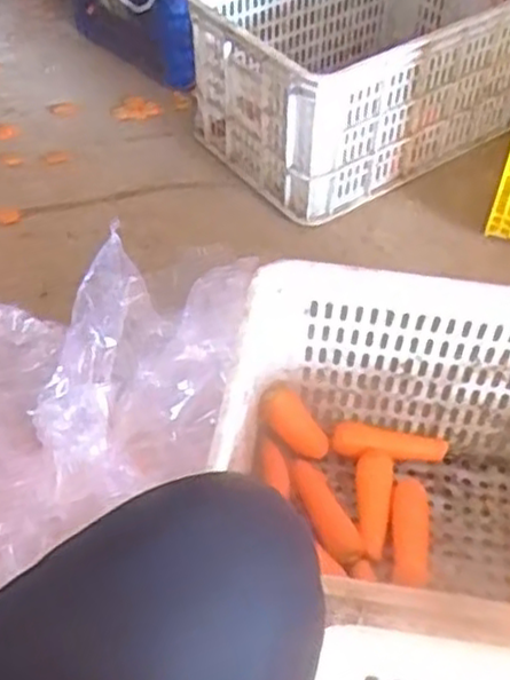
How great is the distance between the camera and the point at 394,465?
1.01 meters

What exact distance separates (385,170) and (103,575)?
103.8 centimetres

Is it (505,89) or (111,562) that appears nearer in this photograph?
(111,562)

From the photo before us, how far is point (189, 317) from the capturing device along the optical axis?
864 millimetres

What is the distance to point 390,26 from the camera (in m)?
1.59

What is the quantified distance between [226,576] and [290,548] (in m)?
0.04

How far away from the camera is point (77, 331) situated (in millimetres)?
838

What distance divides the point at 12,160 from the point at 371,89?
0.64 metres

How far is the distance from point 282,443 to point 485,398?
24.2 centimetres

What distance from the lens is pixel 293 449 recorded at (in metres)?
1.00

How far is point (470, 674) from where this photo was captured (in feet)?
1.85

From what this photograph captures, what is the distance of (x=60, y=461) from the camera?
725 millimetres

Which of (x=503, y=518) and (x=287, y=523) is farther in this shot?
(x=503, y=518)

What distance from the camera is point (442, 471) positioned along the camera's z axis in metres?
1.02

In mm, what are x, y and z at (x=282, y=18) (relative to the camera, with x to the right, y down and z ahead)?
(49, -574, 1427)

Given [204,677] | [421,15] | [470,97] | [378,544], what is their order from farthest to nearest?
[421,15] > [470,97] > [378,544] > [204,677]

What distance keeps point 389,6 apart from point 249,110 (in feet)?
1.51

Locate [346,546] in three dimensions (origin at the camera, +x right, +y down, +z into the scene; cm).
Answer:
(10.1, 22.8, 92.6)

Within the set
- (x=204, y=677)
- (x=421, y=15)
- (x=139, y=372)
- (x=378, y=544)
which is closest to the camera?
(x=204, y=677)

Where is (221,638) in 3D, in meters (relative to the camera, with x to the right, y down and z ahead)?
(-0.017, 0.151, 0.426)

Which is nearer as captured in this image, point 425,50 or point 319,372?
point 319,372

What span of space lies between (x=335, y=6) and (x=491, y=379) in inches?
34.22

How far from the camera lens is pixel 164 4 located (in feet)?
4.60
